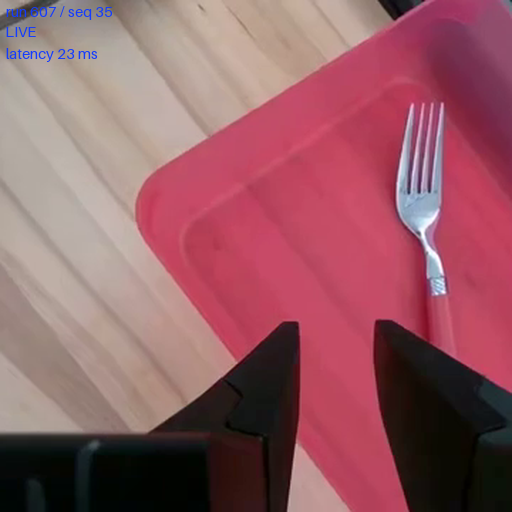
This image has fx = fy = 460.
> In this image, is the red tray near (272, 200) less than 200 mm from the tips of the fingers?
yep
